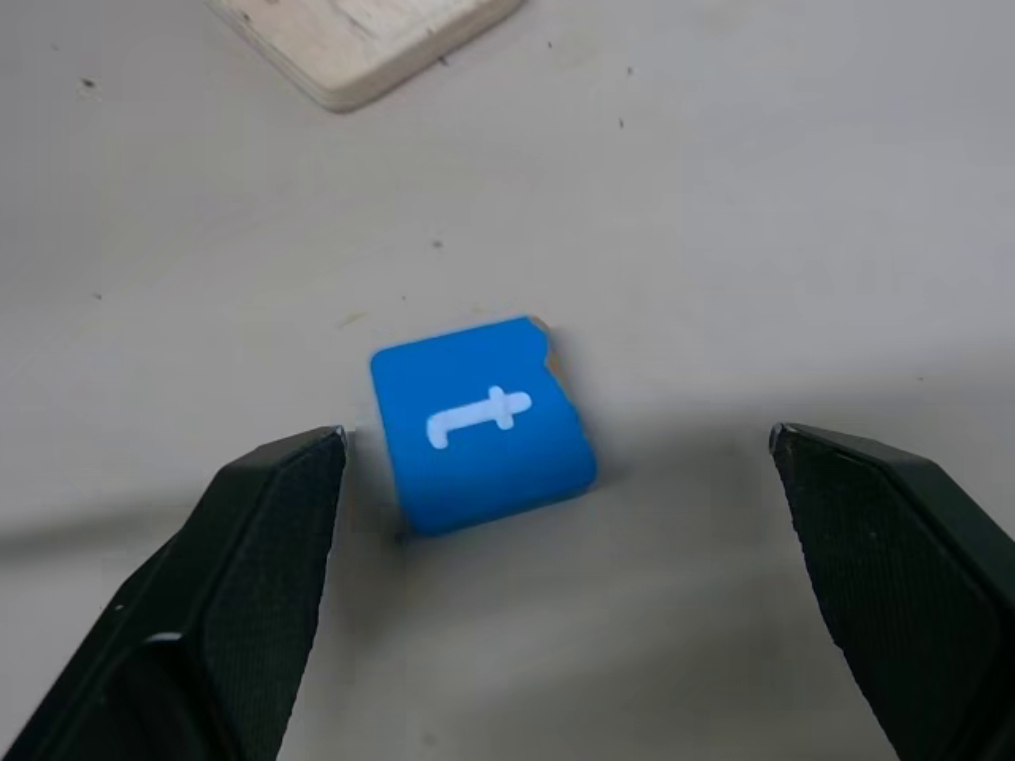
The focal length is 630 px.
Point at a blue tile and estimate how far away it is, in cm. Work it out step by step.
Pixel: (484, 424)
Edges: (388, 448), (572, 399)
Apparent size = √((572 − 388)² + (448 − 399)²) = 190 px
Actual size ≈ 2.9 cm
Depth = focal length × actual size / apparent size = 630 × 2.9 / 190 = 9.6 cm
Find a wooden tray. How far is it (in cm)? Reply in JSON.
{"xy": [367, 42], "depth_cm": 13.3}
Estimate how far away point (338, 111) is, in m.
0.128
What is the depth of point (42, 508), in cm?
9.6
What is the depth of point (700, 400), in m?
0.107
